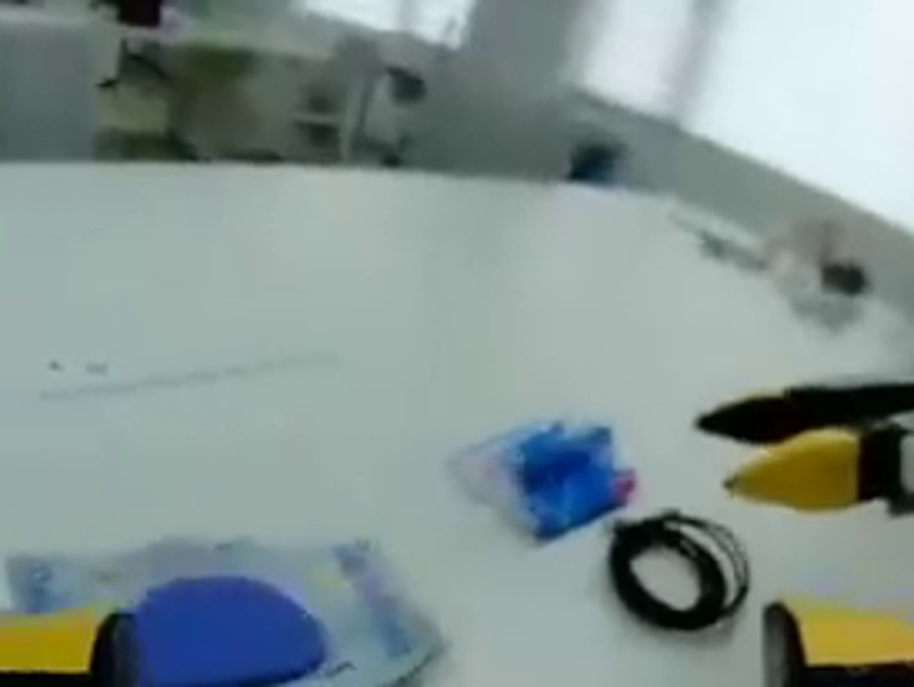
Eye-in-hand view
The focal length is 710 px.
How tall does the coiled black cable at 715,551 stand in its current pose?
About 20 millimetres.
